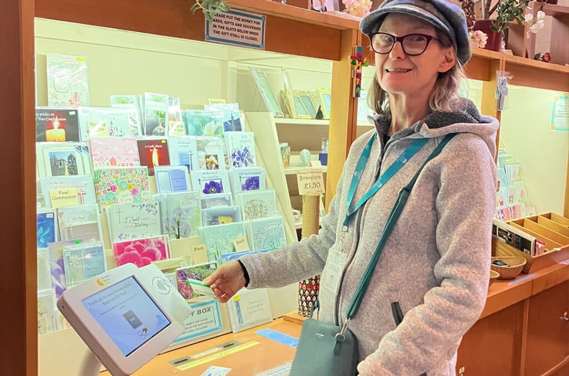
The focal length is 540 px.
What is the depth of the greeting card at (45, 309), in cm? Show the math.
Endpoints: (45, 290), (46, 332)
Real size: about 13.4 cm
Size in pixels = sqrt((46 - 45)^2 + (332 - 290)^2) = 42 px
Depth = focal length * real size / size in pixels = 540 * 13.4 / 42 = 172.3 cm
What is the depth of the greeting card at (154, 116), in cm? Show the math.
Endpoints: (156, 93), (154, 136)
Real size: about 17.7 cm
Size in pixels = sqrt((156 - 154)^2 + (136 - 93)^2) = 43 px
Depth = focal length * real size / size in pixels = 540 * 17.7 / 43 = 222.3 cm
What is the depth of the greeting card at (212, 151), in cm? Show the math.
Endpoints: (211, 136), (211, 169)
Real size: about 14.4 cm
Size in pixels = 169 - 136 = 33 px
Depth = focal length * real size / size in pixels = 540 * 14.4 / 33 = 235.6 cm
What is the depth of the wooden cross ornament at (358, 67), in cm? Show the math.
Endpoints: (356, 45), (359, 97)
Real size: about 20.2 cm
Size in pixels = sqrt((359 - 356)^2 + (97 - 45)^2) = 52 px
Depth = focal length * real size / size in pixels = 540 * 20.2 / 52 = 209.8 cm
